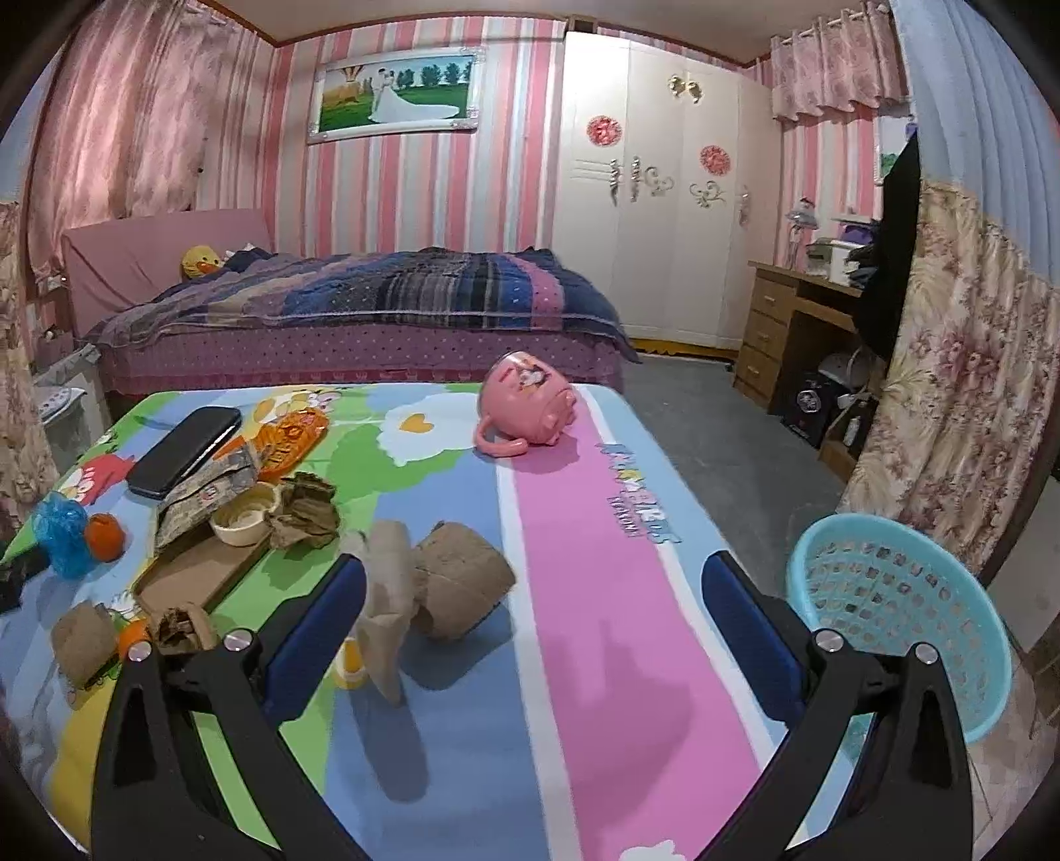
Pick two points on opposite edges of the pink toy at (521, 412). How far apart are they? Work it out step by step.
Physical span ≈ 9.5 cm
Edge pixels: (499, 456), (547, 365)
Apparent span = sqrt((547 - 499)^2 + (456 - 365)^2) = 103 px
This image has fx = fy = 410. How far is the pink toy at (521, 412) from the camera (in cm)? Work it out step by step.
Distance from the camera = focal length * physical span / apparent span = 410 * 9.5 / 103 = 37.8 cm
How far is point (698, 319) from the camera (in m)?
2.509
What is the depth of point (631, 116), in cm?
187.9
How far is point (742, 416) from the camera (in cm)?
178.4
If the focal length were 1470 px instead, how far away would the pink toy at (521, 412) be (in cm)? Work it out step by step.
Distance from the camera = focal length * physical span / apparent span = 1470 * 9.5 / 103 = 135.6 cm
